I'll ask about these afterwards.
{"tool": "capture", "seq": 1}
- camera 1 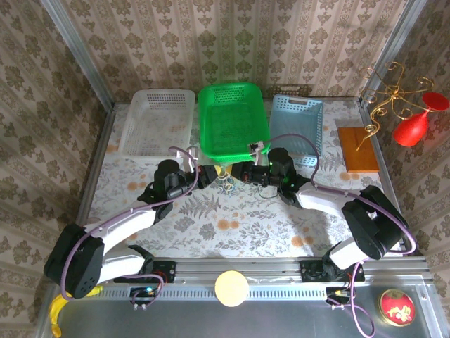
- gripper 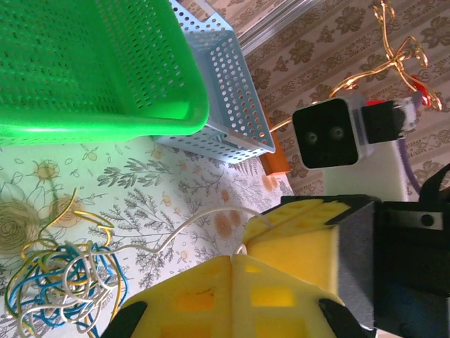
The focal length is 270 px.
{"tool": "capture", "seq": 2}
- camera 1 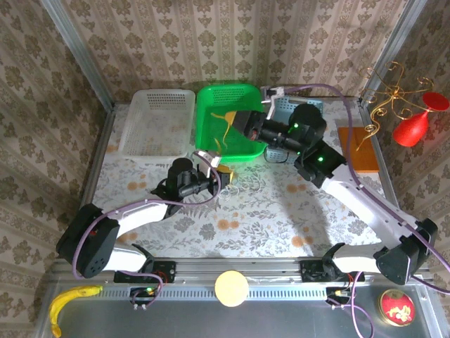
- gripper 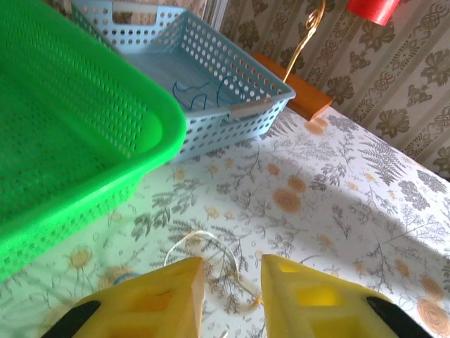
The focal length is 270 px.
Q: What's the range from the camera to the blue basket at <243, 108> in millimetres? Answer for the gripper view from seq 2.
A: roughly 317 mm
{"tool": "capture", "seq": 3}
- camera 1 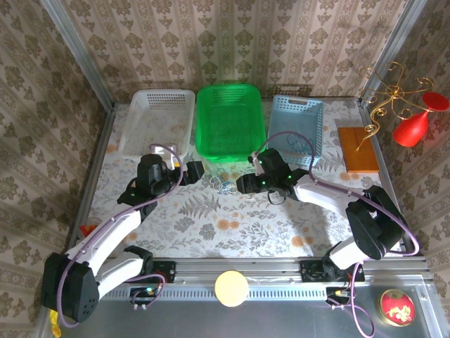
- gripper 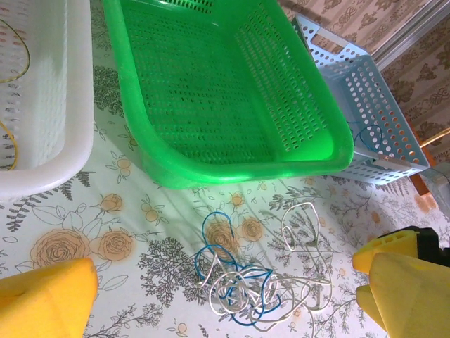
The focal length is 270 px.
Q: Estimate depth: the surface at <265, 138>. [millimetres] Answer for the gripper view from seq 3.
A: roughly 397 mm
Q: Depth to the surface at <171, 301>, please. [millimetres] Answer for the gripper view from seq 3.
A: roughly 237 mm
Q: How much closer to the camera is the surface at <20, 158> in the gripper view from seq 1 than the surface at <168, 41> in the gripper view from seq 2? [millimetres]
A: 303 mm
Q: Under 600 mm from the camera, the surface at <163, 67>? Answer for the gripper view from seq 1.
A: yes
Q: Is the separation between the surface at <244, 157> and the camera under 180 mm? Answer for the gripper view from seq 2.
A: no
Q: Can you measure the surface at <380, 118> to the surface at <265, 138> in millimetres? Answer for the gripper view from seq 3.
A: roughly 274 mm
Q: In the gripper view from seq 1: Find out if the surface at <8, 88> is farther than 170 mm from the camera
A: yes
